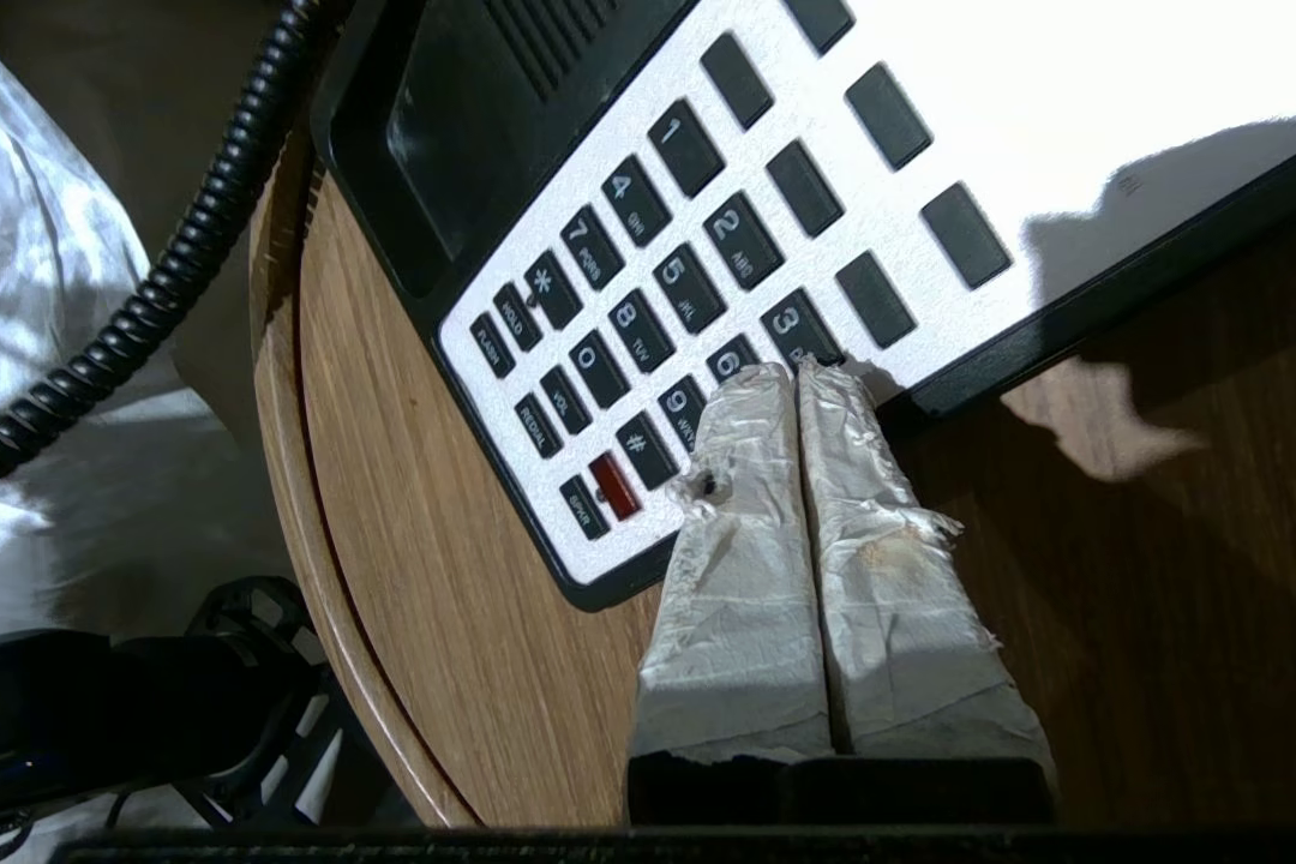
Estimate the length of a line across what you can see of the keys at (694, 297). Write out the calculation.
True span ≈ 1.5 cm
Edges: (668, 256), (710, 323)
Span in pixels = √((710 − 668)² + (323 − 256)²) = 79 px
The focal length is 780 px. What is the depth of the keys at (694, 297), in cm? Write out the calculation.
Depth = focal length × true span / span in pixels = 780 × 1.5 / 79 = 14.8 cm
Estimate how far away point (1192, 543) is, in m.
0.148
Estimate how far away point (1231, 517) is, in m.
0.144
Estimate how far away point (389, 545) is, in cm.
27.3
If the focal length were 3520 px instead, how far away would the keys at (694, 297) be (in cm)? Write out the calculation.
Depth = focal length × true span / span in pixels = 3520 × 1.5 / 79 = 66.8 cm
